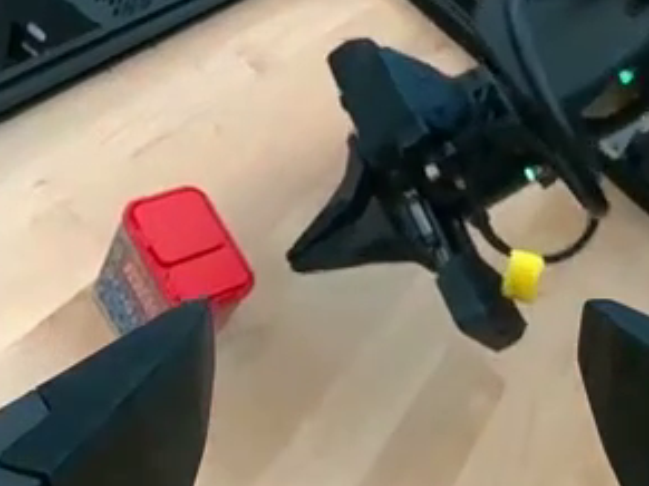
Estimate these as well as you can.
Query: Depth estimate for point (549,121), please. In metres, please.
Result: 0.267
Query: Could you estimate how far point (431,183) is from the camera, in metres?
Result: 0.346
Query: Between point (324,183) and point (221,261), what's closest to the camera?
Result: point (221,261)
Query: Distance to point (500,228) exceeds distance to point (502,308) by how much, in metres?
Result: 0.253
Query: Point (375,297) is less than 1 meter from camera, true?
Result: yes
